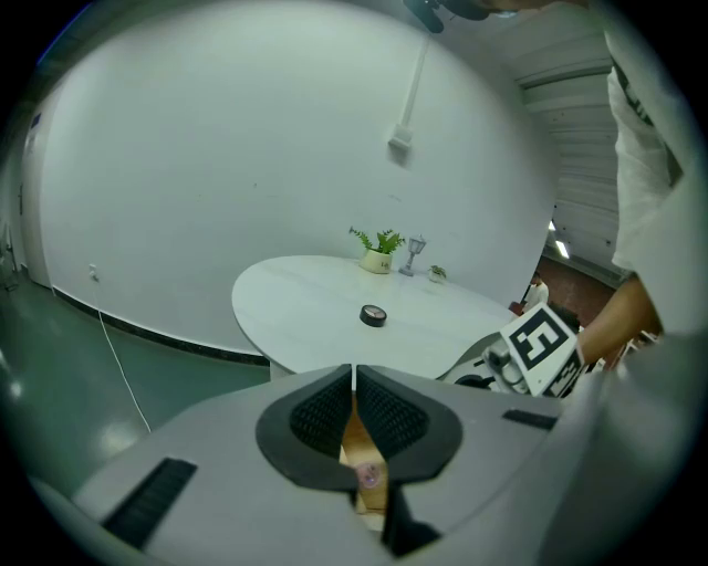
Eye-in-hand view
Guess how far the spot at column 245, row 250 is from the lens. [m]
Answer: That's 0.631 m.
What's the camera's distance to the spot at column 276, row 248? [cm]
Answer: The depth is 66.0 cm.
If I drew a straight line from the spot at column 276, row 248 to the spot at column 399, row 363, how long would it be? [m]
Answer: About 0.647 m, straight-line.
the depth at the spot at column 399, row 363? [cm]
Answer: It's 22.0 cm away.
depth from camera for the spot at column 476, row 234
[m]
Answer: It's about 0.874 m away.
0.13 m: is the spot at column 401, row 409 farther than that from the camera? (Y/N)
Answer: N
